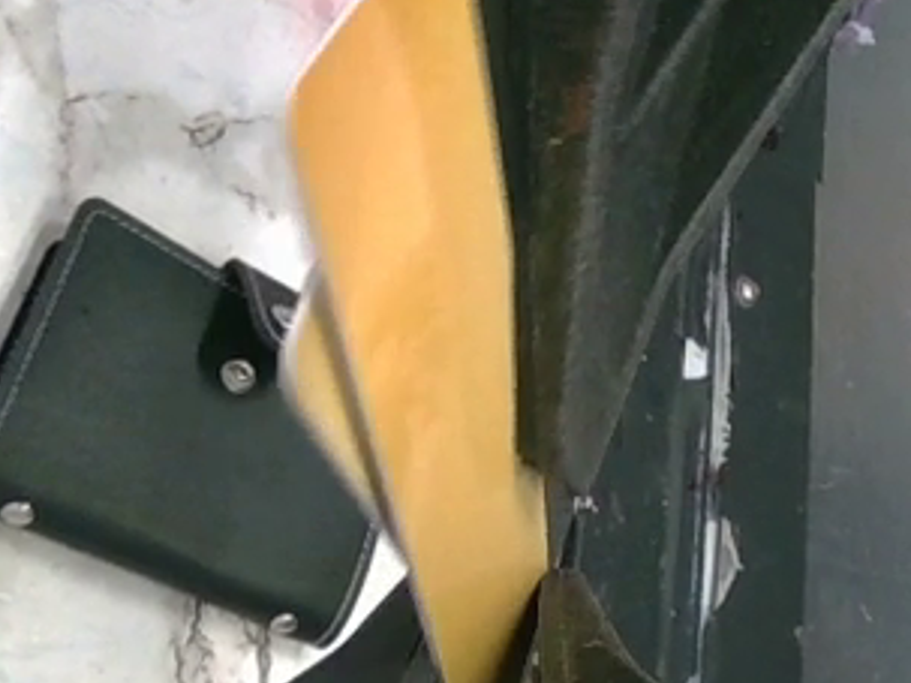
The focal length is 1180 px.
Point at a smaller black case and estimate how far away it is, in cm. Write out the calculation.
Location: (187, 479)
Edge pixels: (132, 571), (263, 277)
Span in pixels = √((263 - 132)² + (571 - 277)²) = 322 px
True span ≈ 8.1 cm
Depth = focal length · true span / span in pixels = 1180 · 8.1 / 322 = 29.7 cm
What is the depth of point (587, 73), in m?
0.105
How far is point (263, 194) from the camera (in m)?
0.334
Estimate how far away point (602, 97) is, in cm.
10.6
